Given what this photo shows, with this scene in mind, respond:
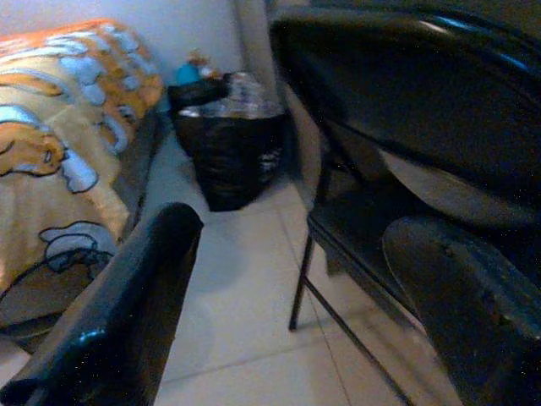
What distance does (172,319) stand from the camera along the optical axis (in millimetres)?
80

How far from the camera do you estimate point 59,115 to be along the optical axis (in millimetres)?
854

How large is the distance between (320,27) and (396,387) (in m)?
0.58

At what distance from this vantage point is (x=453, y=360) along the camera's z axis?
0.08 metres

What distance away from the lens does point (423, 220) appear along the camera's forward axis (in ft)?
0.29

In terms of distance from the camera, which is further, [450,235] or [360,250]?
[360,250]

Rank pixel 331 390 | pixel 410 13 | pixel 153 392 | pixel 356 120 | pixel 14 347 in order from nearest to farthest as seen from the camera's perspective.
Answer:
pixel 153 392 → pixel 410 13 → pixel 356 120 → pixel 331 390 → pixel 14 347

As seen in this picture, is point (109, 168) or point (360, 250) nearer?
point (360, 250)

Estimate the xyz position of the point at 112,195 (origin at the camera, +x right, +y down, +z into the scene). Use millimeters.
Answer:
(-378, -9, 829)

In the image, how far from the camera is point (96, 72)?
1190 mm

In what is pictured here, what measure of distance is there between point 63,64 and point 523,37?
1.17 meters

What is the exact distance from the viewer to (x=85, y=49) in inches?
48.74

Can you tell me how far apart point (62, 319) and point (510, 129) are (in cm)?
31.3

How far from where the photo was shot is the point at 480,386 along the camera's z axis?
6.7 centimetres

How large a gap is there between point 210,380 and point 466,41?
2.713 ft

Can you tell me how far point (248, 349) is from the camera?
2.804ft

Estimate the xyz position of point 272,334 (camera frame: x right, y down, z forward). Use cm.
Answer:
(0.7, 34.5, 88.1)
